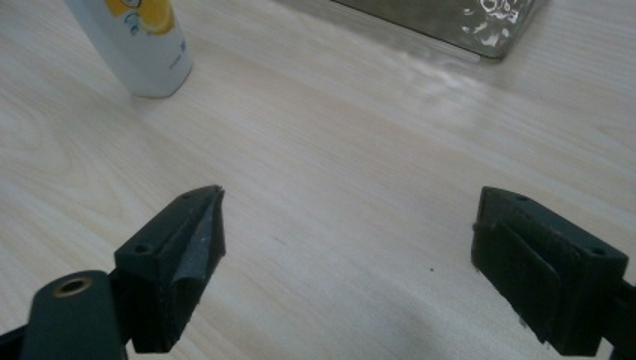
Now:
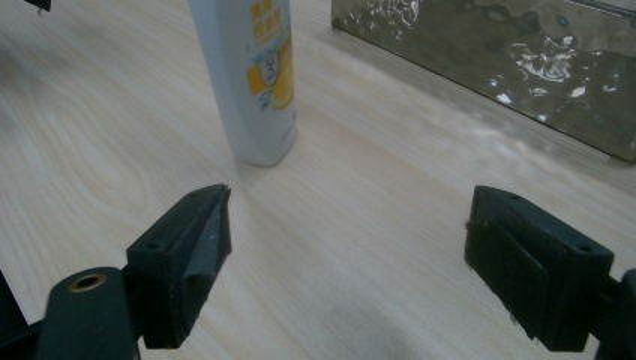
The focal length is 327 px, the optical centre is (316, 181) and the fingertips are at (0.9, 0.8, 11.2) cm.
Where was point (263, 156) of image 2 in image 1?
[155, 88]
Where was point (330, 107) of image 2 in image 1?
[227, 40]
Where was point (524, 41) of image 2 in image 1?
out of view
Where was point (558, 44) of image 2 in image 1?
out of view
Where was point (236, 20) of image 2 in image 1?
out of view
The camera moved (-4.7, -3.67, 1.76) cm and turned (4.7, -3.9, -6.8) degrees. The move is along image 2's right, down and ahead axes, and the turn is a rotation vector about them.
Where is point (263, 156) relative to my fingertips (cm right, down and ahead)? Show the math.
Match in image 1: (155, 88)
Lens distortion: small
Without the rotation = (155, 88) rotated by (-4.7, 3.9, 6.8) degrees = (195, 103)
Parallax in x = 195 - 263 = -68 px
Pixels from centre = 195 - 316 = -121 px
Depth = (focal length * move right - pixels from centre * move ahead) / parallax = (327 * (-4.7) - (-121) * 1.76) / (-68) = (-1536.9 - (-212.96)) / (-68) = -1323.94 / (-68) = 19.5 cm
Right of the camera = (x - centre x) * depth / focal length = (263 - 316) * 19.5 / 327 = -3.2 cm
Down from the camera = (y - centre y) * depth / focal length = (156 - 181) * 19.5 / 327 = -1.5 cm
From the fingertips = (right, down, depth) - fingertips = (-3.2, -1.5, 19.5) - (0.9, 0.8, 11.2) = (-4.1, -2.3, 8.3) cm
Is that point where the fingertips would close? no
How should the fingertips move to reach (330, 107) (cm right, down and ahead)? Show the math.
Match in image 1: (227, 40)
Lens distortion: small
Without the rotation = (227, 40) rotated by (-4.7, 3.9, 6.8) degrees = (268, 65)
Parallax in x = 268 - 330 = -62 px
Pixels from centre = 268 - 316 = -48 px
Depth = (focal length * move right - pixels from centre * move ahead) / parallax = (327 * (-4.7) - (-48) * 1.76) / (-62) = (-1536.9 - (-84.48)) / (-62) = -1452.42 / (-62) = 23.4 cm
Right of the camera = (x - centre x) * depth / focal length = (330 - 316) * 23.4 / 327 = 1.0 cm
Down from the camera = (y - centre y) * depth / focal length = (107 - 181) * 23.4 / 327 = -5.3 cm
From the fingertips = (right, down, depth) - fingertips = (1.0, -5.3, 23.4) - (0.9, 0.8, 11.2) = (0.1, -6.1, 12.2) cm
Is that point where the fingertips would close? no
